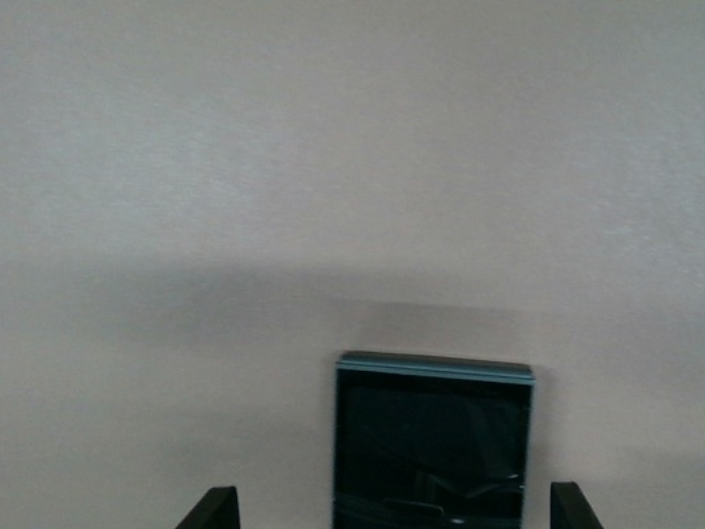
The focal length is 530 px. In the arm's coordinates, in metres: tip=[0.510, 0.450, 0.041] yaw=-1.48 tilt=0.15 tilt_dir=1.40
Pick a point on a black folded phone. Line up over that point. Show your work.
Black folded phone: at (430, 456)
Where the gripper would land: (411, 459)
Offset right in the image ≈ 0.007 m
Offset up in the image ≈ 0.001 m
Image right, in the arm's axes = (cos(yaw), sin(yaw)) = (cos(-1.48), sin(-1.48)) = (0.091, -0.996)
Image up, in the arm's axes = (-sin(yaw), cos(yaw)) = (0.996, 0.091)
Move = offset right × image right + offset up × image up = 0.007 × (0.091, -0.996) + 0.001 × (0.996, 0.091) = (0.002, -0.007) m
New position = tip + move = (0.510, 0.450) + (0.002, -0.007) = (0.512, 0.443) m
Distance to move = √(0.002² + (-0.007)²) = 0.007 m
Already lined up (within 0.02 m)? 0.007 < 0.02, so yes
